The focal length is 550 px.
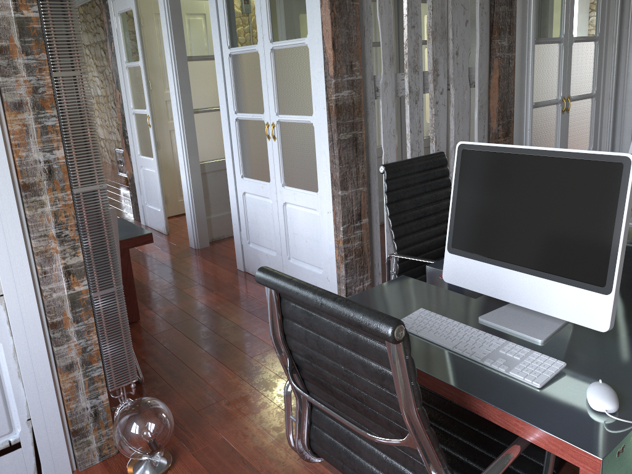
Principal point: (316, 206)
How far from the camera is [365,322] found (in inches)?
37.9

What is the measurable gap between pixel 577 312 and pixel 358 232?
1.47m

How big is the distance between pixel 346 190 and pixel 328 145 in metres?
0.48

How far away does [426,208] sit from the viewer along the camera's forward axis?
2509 mm

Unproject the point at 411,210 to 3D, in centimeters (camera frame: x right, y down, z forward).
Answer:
(43, 2, 246)

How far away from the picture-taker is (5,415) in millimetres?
1942

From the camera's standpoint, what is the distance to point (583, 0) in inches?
151

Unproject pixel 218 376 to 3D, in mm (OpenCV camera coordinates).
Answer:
(-483, 844, 2716)

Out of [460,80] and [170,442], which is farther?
[460,80]

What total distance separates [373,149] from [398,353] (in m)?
1.89

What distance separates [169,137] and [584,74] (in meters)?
3.91

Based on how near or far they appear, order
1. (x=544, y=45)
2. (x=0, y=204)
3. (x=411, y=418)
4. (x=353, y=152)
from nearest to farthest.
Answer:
(x=411, y=418) → (x=0, y=204) → (x=353, y=152) → (x=544, y=45)

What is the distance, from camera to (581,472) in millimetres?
1020

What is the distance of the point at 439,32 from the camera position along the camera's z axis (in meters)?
2.93

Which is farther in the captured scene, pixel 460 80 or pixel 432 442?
pixel 460 80

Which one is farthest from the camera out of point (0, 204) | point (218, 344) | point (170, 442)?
point (218, 344)

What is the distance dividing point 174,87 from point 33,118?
268 cm

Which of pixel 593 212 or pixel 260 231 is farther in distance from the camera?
pixel 260 231

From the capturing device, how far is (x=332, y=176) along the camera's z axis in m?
2.63

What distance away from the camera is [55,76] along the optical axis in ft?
5.98

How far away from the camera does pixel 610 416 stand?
3.51 feet

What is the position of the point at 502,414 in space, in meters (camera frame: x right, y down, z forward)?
(0.39, 0.43, 1.14)

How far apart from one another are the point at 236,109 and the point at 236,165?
1.31ft
